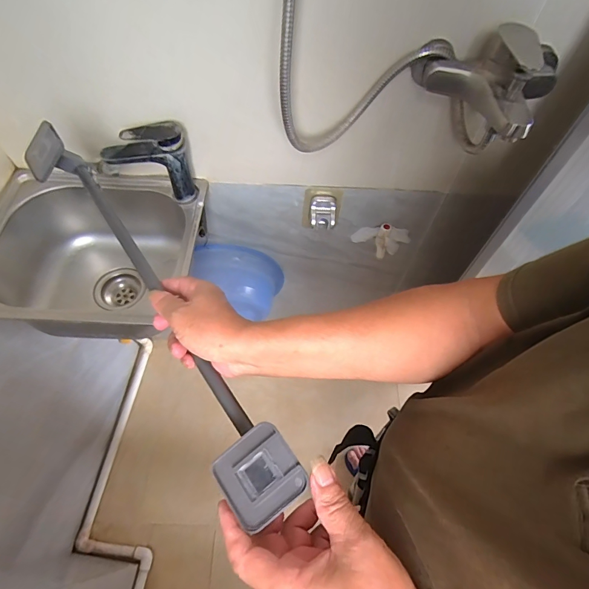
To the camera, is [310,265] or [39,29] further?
[310,265]

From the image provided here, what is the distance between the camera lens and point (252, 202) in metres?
0.817

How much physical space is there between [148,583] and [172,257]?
0.953 m

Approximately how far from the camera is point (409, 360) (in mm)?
339

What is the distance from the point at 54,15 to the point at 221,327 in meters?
0.534

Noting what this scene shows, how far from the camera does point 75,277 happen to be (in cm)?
86.6

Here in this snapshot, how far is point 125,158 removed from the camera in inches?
24.52

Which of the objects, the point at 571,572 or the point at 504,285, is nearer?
the point at 571,572

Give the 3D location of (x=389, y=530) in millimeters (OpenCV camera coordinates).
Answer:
(77, 191, 301)

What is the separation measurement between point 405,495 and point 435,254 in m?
0.808

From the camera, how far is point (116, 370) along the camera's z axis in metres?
1.252

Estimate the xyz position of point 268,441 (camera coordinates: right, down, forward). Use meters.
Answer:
(-0.020, 0.115, 0.292)

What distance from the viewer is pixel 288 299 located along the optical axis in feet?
3.757

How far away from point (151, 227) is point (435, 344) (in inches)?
28.43

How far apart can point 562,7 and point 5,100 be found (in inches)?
33.91

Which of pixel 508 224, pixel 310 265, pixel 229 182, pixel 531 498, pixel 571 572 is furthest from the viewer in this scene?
pixel 310 265

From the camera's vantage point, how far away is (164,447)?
1.289 m

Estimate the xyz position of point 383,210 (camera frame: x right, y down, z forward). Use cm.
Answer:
(19.7, -18.7, 82.5)

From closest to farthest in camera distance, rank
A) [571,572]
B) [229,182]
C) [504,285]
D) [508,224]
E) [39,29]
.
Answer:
1. [571,572]
2. [504,285]
3. [39,29]
4. [508,224]
5. [229,182]

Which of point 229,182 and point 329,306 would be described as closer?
point 229,182

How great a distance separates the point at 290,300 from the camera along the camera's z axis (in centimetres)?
115.4

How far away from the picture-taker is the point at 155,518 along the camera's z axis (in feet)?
3.802

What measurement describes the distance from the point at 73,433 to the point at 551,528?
1147mm
